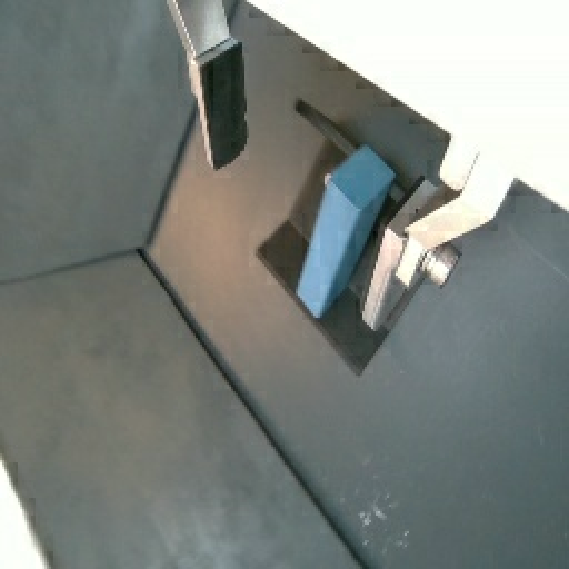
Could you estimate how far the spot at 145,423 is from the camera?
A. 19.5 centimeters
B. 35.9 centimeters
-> B
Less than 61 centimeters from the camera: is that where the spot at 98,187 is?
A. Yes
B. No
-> A
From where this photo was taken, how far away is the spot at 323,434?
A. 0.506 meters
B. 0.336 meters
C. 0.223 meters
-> B
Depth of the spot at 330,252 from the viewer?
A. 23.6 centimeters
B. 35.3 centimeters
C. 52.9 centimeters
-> A
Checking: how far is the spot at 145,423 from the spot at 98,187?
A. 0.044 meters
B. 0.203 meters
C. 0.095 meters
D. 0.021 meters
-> B
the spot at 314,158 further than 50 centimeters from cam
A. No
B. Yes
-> A
